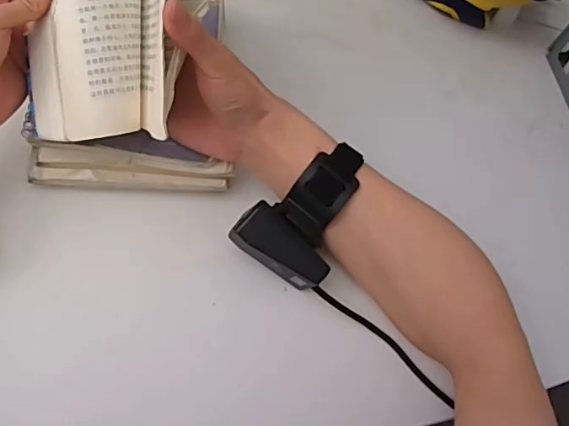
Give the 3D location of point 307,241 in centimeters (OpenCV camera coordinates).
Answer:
(1.6, 1.9, 36.2)

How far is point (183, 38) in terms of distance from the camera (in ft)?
0.908

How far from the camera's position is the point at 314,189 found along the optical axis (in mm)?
345

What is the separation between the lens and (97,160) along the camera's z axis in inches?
13.85

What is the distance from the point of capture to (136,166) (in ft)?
1.189

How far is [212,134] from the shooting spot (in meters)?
0.362

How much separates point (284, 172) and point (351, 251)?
7.2 centimetres

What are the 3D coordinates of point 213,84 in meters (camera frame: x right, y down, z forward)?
(-0.043, -0.080, 0.317)

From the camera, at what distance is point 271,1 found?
1.738ft

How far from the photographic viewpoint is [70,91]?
30.2 centimetres

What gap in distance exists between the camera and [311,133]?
35.5 centimetres

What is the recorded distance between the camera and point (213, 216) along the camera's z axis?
0.382 m

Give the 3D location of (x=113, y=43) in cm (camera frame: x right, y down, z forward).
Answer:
(-10.5, -11.1, 30.7)
